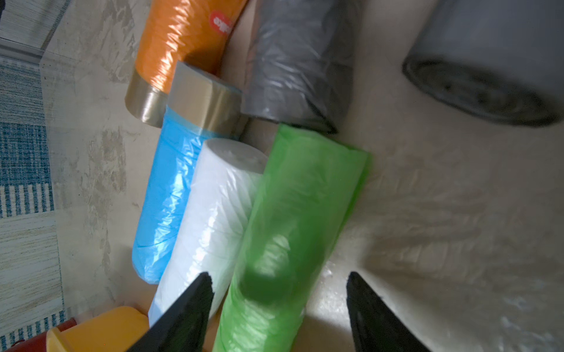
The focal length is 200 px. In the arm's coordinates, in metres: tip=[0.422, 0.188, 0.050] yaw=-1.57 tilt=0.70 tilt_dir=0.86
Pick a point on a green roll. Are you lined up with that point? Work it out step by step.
Green roll: at (304, 188)
Spot straight below the gripper: (279, 287)
Offset right in the image ~ 0.016 m
Offset up in the image ~ 0.046 m
Image right, in the arm's axes = (cos(yaw), sin(yaw)) = (cos(-1.57), sin(-1.57)) = (0.001, -1.000)
Image up, in the arm's axes = (-sin(yaw), cos(yaw)) = (1.000, 0.001)
Move = offset right * image right + offset up * image up = 0.016 * (0.001, -1.000) + 0.046 * (1.000, 0.001) = (0.046, -0.016) m
Goal = tip + move = (0.422, 0.188) + (0.046, -0.016) = (0.468, 0.172) m
Distance to move = sqrt(0.046**2 + (-0.016)**2) = 0.049 m
Lined up (within 0.02 m)? 0.049 >= 0.02, so no
